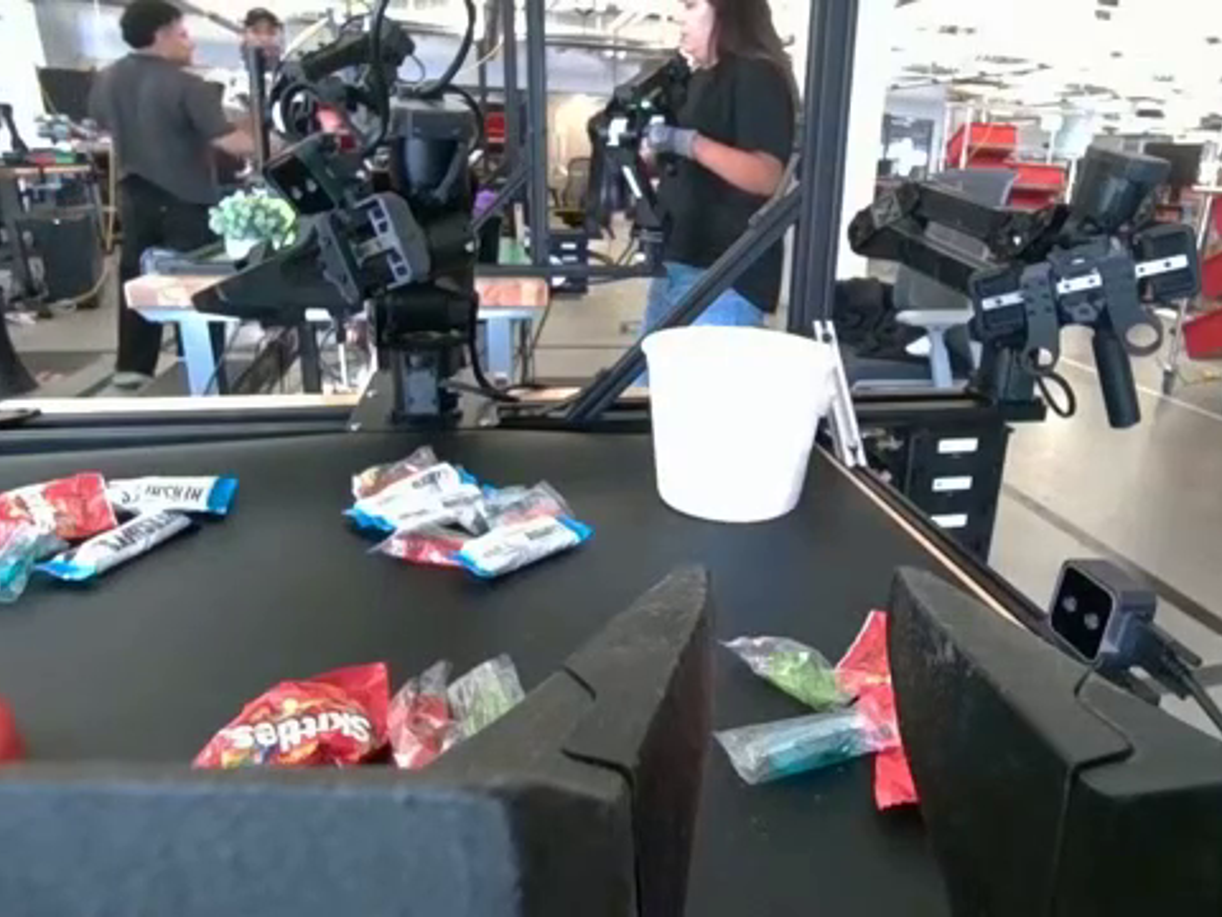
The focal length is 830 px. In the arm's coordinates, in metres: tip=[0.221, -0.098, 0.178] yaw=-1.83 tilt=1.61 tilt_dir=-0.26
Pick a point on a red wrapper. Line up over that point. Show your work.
Red wrapper: at (311, 724)
Going straight down, the gripper lands: below the image
Gap right in the image ≈ -0.185 m
Gap up in the image ≈ 0.200 m
Image right, in the arm's axes = (cos(yaw), sin(yaw)) = (cos(-1.83), sin(-1.83)) = (-0.256, -0.967)
Image up, in the arm's axes = (-sin(yaw), cos(yaw)) = (0.967, -0.256)
Move = gap right · image right + gap up · image up = -0.185 · (-0.256, -0.967) + 0.200 · (0.967, -0.256) = (0.241, 0.128) m
Target = tip + move = (0.221, -0.098) + (0.241, 0.128) = (0.462, 0.030) m
Distance to move = √(0.241² + 0.128²) = 0.273 m
Lined up already (within 0.02 m)? 0.273 ≥ 0.02, so no
